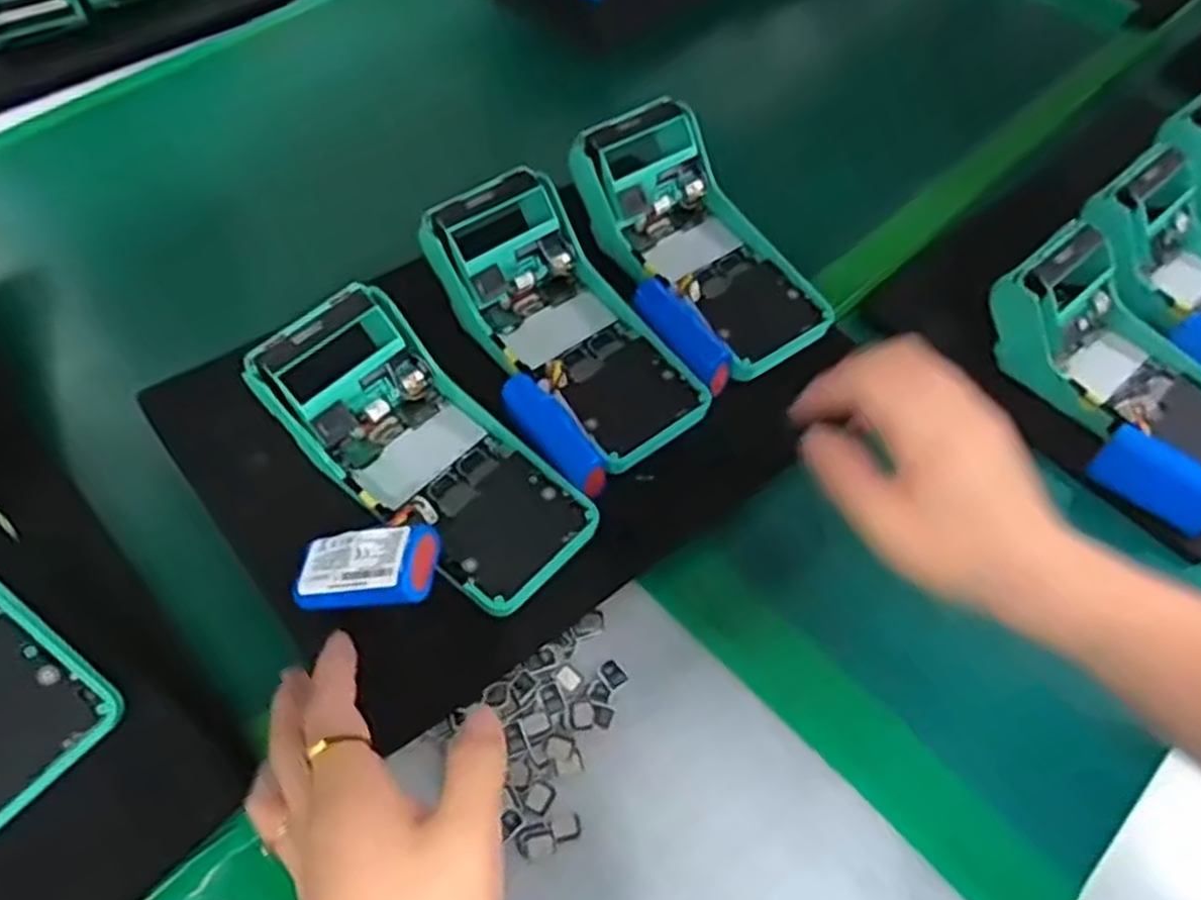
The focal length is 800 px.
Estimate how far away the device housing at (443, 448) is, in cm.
39.6
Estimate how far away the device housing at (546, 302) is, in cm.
43.9
